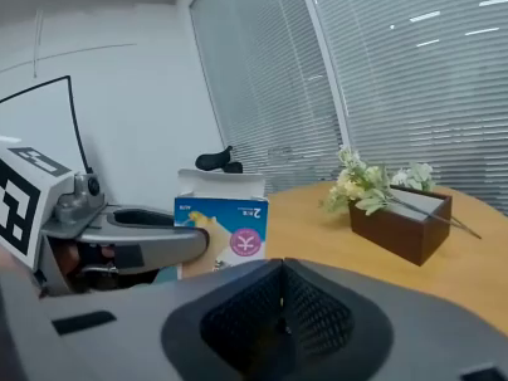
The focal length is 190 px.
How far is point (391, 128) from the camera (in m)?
0.694
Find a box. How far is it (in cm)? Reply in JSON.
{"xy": [229, 205], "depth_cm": 16.6}
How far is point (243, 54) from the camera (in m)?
1.117
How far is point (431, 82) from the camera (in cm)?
53.6
